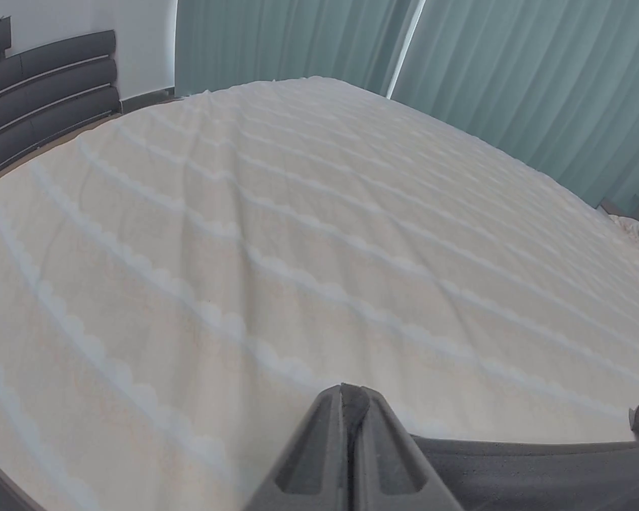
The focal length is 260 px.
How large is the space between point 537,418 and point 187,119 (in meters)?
0.638

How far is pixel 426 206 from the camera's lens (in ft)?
1.222

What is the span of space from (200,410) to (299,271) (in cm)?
13.7

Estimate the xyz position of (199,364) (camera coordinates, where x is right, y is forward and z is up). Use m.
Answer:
(-0.082, 0.163, -0.073)

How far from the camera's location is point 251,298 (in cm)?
20.7

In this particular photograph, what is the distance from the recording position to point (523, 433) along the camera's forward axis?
0.154 meters

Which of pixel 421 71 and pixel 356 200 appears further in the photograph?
pixel 421 71

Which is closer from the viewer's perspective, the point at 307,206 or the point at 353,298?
the point at 353,298

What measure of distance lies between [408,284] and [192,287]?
19.9 centimetres

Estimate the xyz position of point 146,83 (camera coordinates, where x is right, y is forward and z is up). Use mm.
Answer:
(-1337, 1579, 1281)

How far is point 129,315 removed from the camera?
175 millimetres

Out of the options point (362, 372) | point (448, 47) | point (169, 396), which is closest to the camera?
point (169, 396)

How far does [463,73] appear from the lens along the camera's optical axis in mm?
1027

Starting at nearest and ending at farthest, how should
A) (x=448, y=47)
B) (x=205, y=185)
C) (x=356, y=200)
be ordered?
(x=205, y=185), (x=356, y=200), (x=448, y=47)

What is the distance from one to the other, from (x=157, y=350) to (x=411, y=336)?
0.647 feet

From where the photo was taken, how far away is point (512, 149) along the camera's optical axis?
1.131 meters

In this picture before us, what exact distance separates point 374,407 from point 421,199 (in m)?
0.369

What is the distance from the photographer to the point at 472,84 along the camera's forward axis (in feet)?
3.405

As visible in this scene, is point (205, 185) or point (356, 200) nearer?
point (205, 185)

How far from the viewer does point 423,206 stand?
1.215ft

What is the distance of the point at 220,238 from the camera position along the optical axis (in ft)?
0.795

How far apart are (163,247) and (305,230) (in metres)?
0.141

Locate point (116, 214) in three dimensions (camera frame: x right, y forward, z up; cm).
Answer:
(-21.3, 23.8, 4.2)
